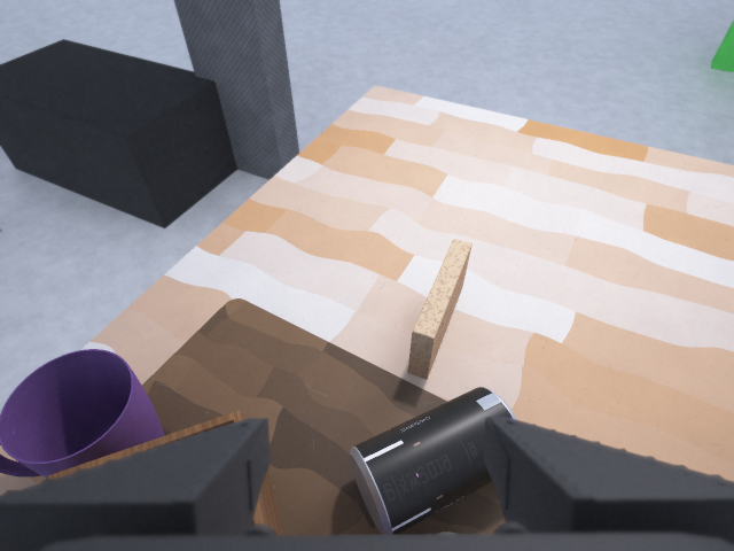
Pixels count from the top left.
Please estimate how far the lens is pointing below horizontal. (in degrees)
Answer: 47
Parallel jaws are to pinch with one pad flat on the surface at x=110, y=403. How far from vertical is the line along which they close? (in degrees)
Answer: 83
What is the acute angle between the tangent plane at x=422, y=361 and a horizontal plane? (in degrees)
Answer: 90
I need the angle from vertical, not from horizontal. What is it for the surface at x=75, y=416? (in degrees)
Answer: 6
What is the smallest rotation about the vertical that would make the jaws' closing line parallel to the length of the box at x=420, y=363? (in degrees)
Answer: 66
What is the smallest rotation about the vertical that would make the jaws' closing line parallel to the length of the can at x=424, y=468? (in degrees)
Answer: 25
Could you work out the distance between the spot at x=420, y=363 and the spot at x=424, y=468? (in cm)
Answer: 11.8
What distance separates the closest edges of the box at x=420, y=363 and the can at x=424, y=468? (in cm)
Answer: 4.3
